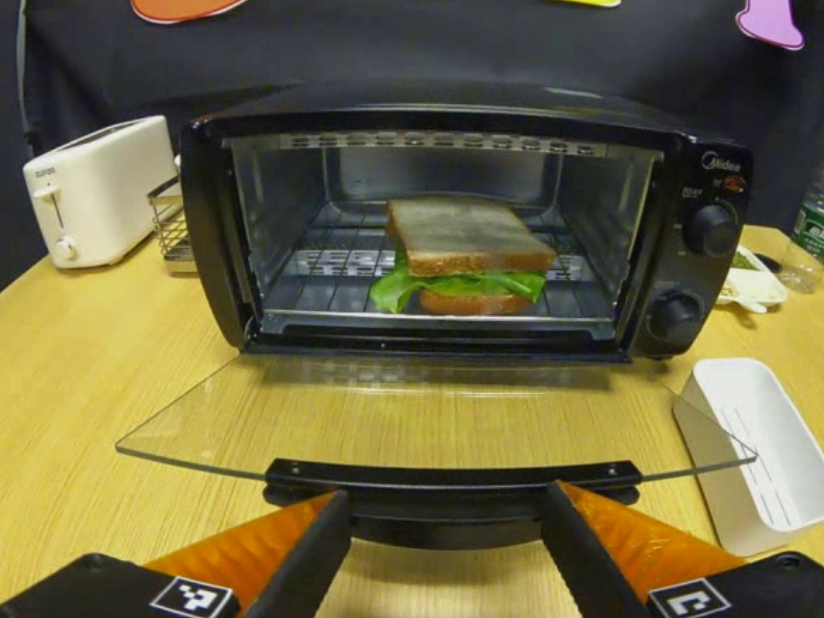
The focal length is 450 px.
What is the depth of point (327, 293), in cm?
32.0
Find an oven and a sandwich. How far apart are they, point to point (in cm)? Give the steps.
Oven: pixel (620, 183), depth ≈ 28.0 cm
Sandwich: pixel (476, 261), depth ≈ 27.8 cm
Offset across the image ≈ 11.6 cm
Depth offset = 28.0 - 27.8 = 0.2 cm
Distance = sqrt(offset across the image^2 + depth offset^2) = sqrt(11.6^2 + 0.2^2) = 11.6 cm
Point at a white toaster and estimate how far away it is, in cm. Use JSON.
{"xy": [95, 176], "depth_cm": 35.5}
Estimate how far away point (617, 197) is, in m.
0.285
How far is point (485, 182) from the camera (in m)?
0.459
